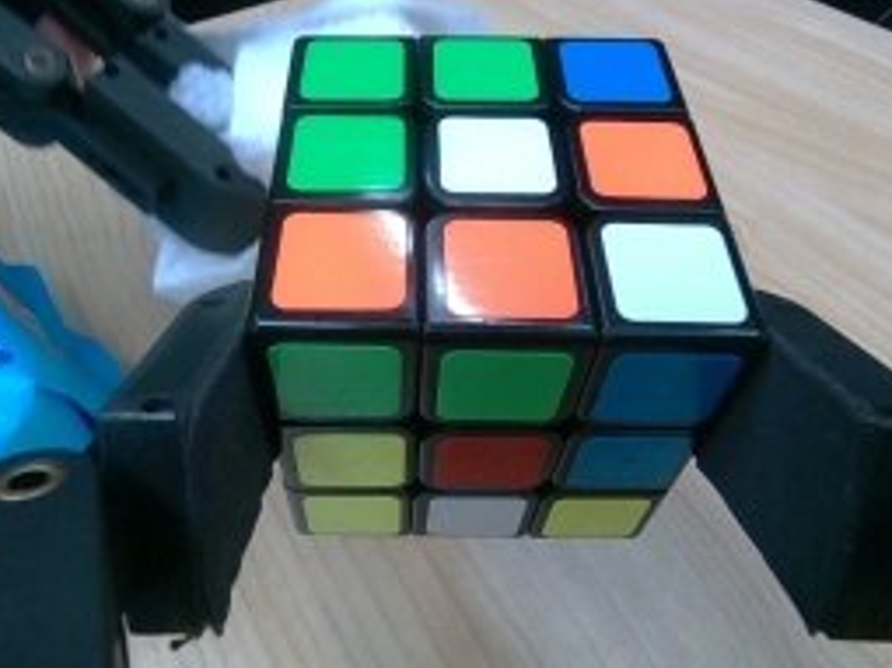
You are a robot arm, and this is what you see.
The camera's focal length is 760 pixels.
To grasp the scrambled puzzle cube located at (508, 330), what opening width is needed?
approximately 2.0 in
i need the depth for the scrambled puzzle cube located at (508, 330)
approximately 2.9 in
